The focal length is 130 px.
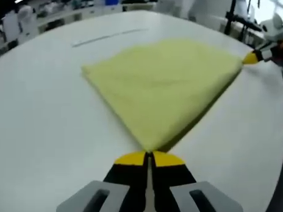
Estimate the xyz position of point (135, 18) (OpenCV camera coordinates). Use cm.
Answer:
(-4.3, -50.7, 63.2)

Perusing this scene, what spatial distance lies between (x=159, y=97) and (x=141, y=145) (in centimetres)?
7.0

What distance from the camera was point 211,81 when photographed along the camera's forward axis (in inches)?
7.98

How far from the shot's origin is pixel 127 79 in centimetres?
20.8

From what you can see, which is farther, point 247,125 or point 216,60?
point 216,60

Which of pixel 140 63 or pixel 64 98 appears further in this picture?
pixel 140 63

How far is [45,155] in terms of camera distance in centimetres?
12.0

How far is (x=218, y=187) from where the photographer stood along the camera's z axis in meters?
0.098

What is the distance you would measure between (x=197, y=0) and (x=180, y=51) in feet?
16.482

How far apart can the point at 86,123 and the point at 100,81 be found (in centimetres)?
8.3

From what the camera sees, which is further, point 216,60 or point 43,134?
point 216,60

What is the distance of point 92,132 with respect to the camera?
14.8 centimetres

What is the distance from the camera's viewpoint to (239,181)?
9.8 cm

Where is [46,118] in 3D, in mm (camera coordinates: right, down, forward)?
(-144, 22, 158)

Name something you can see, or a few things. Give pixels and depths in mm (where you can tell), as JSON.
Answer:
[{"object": "white table", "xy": [27, 130]}, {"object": "yellow garment", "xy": [161, 84], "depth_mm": 196}]

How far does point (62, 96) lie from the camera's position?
0.190 m

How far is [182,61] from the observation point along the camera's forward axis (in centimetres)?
25.6

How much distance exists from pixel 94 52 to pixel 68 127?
8.81 inches
